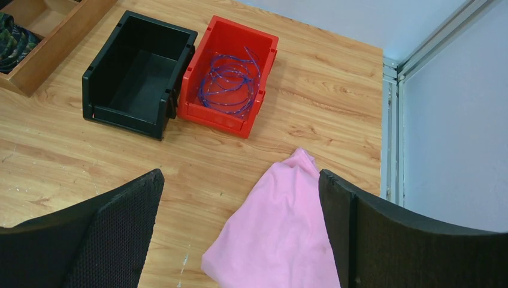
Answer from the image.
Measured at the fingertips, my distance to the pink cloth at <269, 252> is 9.7 inches.
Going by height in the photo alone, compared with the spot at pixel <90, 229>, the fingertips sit higher.
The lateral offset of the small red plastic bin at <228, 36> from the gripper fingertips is 1.5 inches to the left.
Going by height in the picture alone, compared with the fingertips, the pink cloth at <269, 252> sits lower.
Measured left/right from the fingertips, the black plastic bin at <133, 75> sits 8.0 inches to the left.
